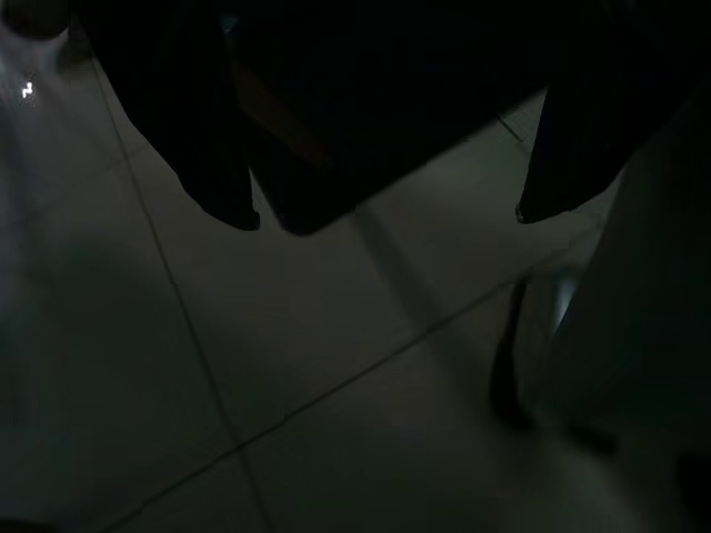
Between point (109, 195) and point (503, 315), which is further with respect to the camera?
point (109, 195)

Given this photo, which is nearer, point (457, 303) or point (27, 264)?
point (457, 303)

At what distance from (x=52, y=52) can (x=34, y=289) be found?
56.1 centimetres

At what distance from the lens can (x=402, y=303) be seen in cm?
57.7

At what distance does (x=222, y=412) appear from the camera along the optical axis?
56.9 centimetres

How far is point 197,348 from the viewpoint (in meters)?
0.620

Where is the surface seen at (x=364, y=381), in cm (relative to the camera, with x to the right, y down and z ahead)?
(1.1, 13.4, 54.8)

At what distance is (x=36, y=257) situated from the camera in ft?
2.595

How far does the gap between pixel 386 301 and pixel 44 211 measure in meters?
0.682

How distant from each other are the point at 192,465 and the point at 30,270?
517 millimetres

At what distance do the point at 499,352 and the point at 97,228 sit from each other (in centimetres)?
70.5

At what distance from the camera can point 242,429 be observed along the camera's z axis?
555 mm

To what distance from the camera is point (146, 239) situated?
74.4 cm

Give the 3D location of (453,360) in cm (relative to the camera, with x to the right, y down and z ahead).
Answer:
(11.8, 10.5, 53.4)

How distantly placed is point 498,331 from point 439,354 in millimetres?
77

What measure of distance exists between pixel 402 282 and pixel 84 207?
24.01 inches

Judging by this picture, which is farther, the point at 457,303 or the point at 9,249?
the point at 9,249

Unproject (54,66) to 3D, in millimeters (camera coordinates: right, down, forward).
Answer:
(-654, -451, 943)

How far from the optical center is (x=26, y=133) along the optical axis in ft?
2.835

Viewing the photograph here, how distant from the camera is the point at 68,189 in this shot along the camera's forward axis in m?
0.817

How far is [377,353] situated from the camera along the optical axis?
1.829 feet
